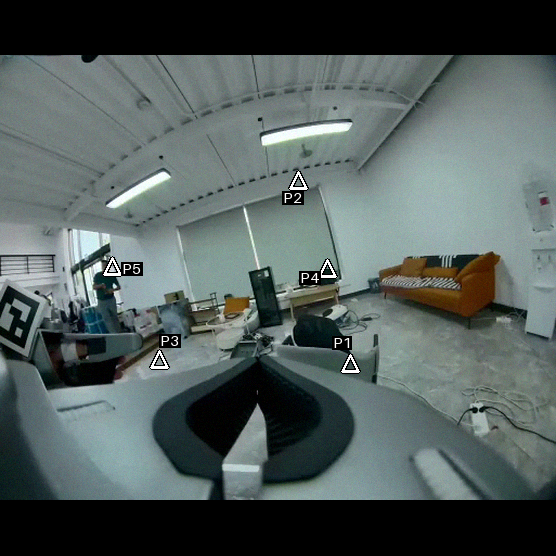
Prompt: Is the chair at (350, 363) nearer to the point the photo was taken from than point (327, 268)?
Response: Yes

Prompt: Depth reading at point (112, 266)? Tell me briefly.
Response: The image puts point (112, 266) at a depth of 3.33 meters.

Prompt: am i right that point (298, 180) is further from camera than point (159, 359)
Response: Yes

